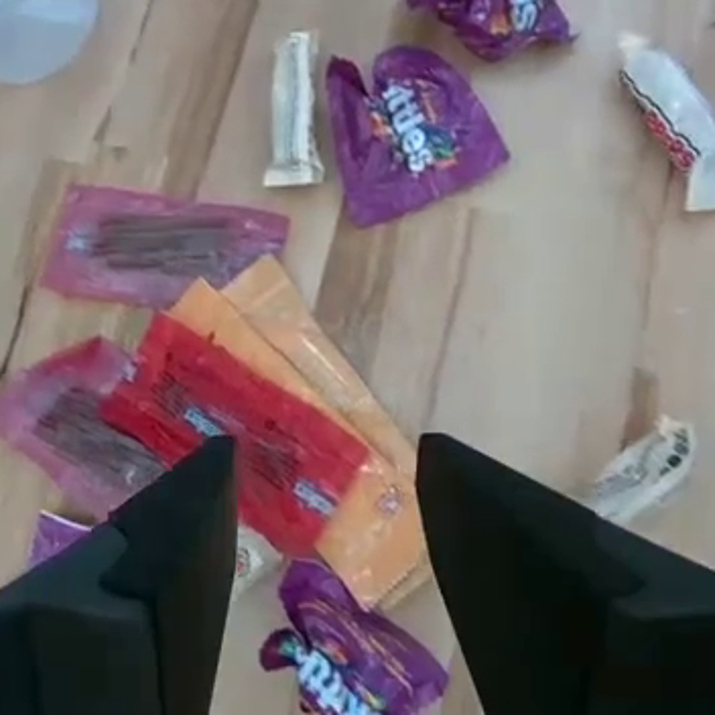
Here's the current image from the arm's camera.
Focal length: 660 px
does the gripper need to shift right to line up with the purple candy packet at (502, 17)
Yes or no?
Yes
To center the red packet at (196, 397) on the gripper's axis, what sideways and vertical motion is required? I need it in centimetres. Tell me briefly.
Go 4.6 cm to the left and 6.2 cm down.
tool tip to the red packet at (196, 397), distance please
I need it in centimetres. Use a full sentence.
The red packet at (196, 397) sits 18.9 cm from the gripper's fingertips.
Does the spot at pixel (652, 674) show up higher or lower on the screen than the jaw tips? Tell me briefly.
In the picture, the spot at pixel (652, 674) appears lower than the jaw tips.
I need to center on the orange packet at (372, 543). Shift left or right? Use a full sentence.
Aligning the TCP with the orange packet at (372, 543) requires a shift to the right.
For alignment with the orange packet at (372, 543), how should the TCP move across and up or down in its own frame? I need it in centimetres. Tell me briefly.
It's 3.0 cm to the right and 11.1 cm down.
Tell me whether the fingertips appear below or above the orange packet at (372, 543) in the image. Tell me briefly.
In the image, the fingertips are above the orange packet at (372, 543).
